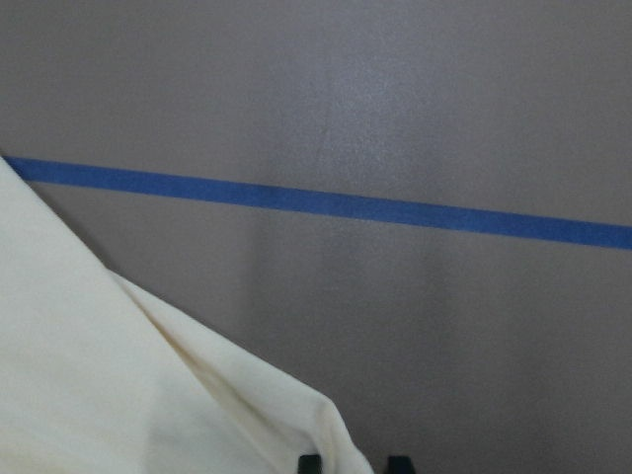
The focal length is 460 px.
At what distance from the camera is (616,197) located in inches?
7.43

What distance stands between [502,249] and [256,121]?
4.59 inches

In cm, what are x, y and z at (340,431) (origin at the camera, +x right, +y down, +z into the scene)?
(0.8, 6.6, 15.4)

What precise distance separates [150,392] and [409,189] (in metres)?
0.126

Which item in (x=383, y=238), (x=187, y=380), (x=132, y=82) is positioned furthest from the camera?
(x=132, y=82)

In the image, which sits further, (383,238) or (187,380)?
(383,238)

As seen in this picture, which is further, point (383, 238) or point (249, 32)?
point (249, 32)

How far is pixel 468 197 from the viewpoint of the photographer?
0.620 ft

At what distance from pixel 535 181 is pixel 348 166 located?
0.079 metres

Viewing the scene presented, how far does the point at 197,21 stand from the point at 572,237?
0.640ft

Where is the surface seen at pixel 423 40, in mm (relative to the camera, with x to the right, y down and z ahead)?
(50, -92, 216)

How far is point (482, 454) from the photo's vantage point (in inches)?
6.18

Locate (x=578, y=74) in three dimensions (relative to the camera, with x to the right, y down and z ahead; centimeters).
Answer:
(12.0, -7.4, 20.9)

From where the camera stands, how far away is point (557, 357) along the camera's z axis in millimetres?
167

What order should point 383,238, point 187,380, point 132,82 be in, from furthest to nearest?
point 132,82 > point 383,238 > point 187,380

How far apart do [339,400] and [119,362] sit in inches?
3.14

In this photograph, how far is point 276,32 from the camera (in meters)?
0.219

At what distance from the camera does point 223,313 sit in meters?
0.174

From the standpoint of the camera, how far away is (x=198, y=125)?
0.201m

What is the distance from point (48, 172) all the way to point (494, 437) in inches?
8.04

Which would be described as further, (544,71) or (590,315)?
(544,71)

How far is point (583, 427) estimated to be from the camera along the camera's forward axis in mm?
160

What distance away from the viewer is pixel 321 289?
0.579 feet
